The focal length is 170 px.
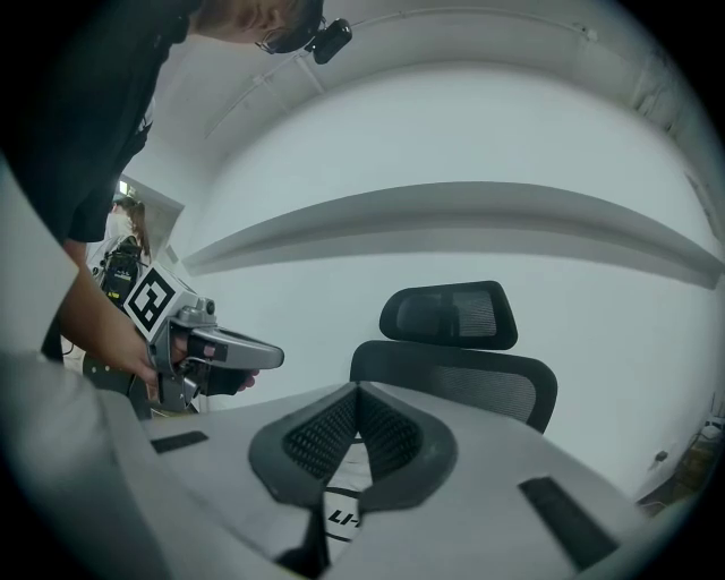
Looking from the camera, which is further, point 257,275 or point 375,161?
point 257,275

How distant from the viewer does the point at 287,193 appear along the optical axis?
25.87 inches

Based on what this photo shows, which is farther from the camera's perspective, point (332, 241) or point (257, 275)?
point (257, 275)

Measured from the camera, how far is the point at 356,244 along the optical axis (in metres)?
0.66

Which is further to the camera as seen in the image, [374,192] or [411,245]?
[411,245]

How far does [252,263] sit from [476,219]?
3.688 feet

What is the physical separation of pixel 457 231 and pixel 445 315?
1.002 ft

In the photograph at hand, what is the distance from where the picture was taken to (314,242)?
74.4 cm

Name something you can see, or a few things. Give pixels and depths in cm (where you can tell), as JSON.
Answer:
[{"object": "bag", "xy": [341, 505]}, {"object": "chair", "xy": [459, 351], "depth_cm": 36.9}]

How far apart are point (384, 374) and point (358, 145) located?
849 mm

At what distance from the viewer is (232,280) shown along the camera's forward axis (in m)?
0.95

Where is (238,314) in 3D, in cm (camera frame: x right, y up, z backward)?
(-72.1, -13.3, -85.9)

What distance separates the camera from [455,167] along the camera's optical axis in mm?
408

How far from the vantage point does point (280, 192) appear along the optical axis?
0.68m

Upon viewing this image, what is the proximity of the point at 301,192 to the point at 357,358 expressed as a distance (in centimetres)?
66.9

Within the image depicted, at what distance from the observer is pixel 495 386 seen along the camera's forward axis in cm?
28.1

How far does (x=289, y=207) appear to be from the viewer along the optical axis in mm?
624

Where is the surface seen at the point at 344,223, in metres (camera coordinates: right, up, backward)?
(-0.077, 0.288, -0.696)
